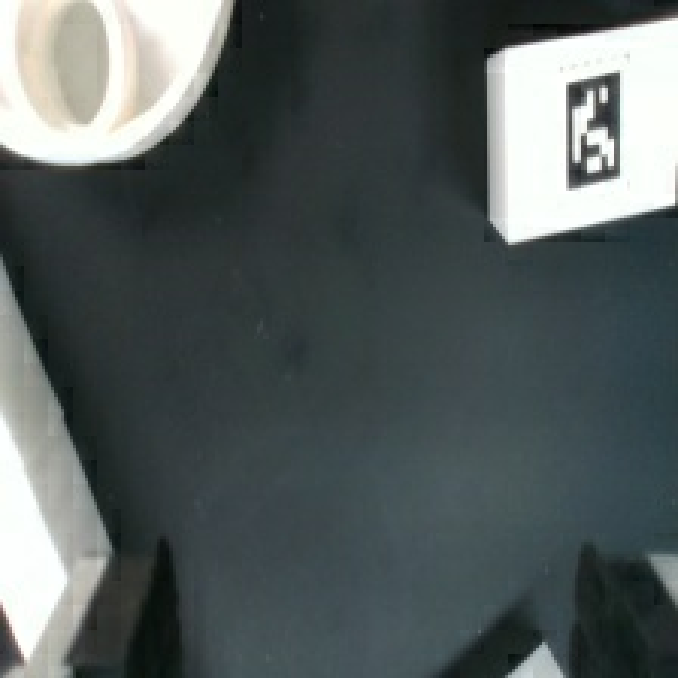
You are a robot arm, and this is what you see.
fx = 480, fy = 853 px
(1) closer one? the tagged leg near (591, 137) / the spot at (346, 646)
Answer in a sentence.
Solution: It's the tagged leg near (591, 137).
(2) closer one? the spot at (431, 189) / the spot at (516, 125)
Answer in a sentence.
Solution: It's the spot at (516, 125).
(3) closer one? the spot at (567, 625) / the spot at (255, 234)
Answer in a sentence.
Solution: It's the spot at (255, 234).
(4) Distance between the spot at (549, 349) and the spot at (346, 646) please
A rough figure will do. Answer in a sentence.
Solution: It's about 5 inches.
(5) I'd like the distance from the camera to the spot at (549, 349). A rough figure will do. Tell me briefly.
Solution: About 8 inches.
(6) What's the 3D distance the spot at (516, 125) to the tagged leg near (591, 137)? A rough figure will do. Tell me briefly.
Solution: Roughly 1 inch in a straight line.
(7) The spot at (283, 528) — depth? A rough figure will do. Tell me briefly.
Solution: 8 inches from the camera.
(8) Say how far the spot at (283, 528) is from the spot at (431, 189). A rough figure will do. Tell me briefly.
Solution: About 4 inches.
